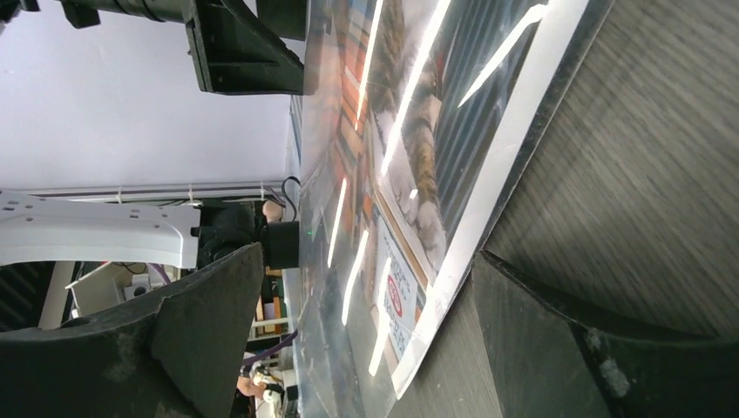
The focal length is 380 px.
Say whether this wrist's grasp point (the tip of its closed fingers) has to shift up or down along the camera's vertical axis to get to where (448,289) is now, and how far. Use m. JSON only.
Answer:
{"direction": "down", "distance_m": 0.021}

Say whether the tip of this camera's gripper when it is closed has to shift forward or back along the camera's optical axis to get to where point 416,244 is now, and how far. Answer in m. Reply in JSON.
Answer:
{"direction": "forward", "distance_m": 0.062}

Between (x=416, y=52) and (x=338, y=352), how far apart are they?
1.083 feet

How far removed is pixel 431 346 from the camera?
8.35 inches

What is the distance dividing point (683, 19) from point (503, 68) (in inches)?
2.27

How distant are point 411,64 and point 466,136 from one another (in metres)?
0.069

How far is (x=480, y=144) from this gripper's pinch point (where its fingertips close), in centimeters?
6.4

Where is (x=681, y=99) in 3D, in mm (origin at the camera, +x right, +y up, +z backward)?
(70, 25, -84)

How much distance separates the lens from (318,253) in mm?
479

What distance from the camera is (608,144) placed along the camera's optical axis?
0.102 m

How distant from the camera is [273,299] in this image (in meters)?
3.610

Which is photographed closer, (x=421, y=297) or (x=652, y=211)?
(x=652, y=211)

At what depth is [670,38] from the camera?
0.282 ft

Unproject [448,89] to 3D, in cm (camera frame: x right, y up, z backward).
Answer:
(3.5, 5.5, -17.2)

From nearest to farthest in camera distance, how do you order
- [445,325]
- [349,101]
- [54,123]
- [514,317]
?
[514,317] → [445,325] → [349,101] → [54,123]

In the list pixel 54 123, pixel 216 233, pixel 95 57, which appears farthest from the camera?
pixel 54 123

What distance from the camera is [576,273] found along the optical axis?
11.5 centimetres

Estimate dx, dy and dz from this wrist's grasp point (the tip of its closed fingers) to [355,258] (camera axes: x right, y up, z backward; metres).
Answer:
(-0.011, -0.025, -0.178)

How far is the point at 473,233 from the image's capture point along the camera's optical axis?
0.521ft

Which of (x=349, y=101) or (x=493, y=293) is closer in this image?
(x=493, y=293)

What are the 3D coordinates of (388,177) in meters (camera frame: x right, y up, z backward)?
(0.011, 0.022, -0.246)

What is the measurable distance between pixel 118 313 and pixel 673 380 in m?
0.101

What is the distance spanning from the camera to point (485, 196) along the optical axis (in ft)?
0.492

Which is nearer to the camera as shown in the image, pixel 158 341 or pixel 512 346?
pixel 158 341

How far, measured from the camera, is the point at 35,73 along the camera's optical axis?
1.805ft

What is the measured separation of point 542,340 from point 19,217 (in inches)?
18.42

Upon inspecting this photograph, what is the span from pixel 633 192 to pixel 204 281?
0.115 m
